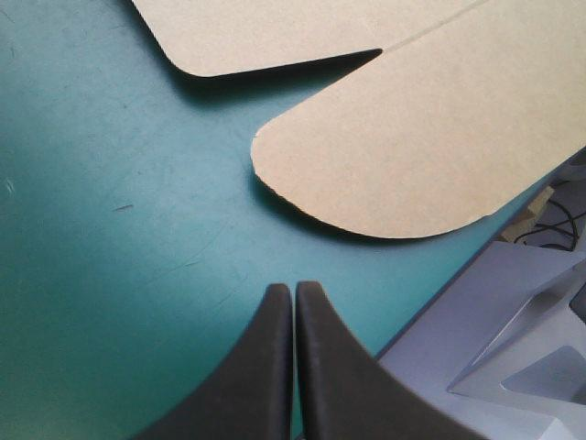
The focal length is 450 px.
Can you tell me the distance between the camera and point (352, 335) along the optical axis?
89 mm

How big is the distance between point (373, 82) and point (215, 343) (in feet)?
0.50

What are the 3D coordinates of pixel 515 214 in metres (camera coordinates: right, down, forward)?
(0.118, 0.009, 0.238)

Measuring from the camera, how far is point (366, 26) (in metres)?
0.25

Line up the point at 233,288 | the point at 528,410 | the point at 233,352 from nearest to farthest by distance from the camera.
the point at 233,352
the point at 233,288
the point at 528,410

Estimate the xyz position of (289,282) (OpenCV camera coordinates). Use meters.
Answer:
(0.000, 0.040, 0.211)

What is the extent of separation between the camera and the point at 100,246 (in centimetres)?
20.5

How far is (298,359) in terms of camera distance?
105 millimetres

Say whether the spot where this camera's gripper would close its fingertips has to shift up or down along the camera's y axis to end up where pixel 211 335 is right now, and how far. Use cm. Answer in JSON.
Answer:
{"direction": "down", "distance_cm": 3.0}

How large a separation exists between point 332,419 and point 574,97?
25.9cm

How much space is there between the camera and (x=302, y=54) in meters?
0.24

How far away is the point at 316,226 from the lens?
0.721ft

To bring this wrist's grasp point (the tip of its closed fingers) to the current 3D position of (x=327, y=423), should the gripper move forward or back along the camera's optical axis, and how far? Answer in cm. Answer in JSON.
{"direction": "back", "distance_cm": 5.9}

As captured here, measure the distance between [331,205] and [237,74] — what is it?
0.274 feet

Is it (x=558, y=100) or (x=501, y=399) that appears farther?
(x=501, y=399)

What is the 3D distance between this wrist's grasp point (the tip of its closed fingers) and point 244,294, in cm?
9.1

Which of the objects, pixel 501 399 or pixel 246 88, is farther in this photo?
pixel 501 399

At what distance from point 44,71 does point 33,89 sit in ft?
0.04

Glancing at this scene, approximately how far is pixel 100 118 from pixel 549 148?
9.11 inches

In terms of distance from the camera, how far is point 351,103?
236mm

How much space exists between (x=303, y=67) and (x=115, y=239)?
0.13m

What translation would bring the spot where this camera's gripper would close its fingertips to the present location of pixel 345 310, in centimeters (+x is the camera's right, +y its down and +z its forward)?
(2.5, 2.1, 9.0)

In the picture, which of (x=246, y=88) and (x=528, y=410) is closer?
(x=246, y=88)

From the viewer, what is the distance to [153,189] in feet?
0.71

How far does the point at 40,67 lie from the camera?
8.89 inches

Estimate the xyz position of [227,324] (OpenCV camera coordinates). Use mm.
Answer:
(-28, 57, 202)

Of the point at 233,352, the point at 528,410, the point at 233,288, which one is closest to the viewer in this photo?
the point at 233,352
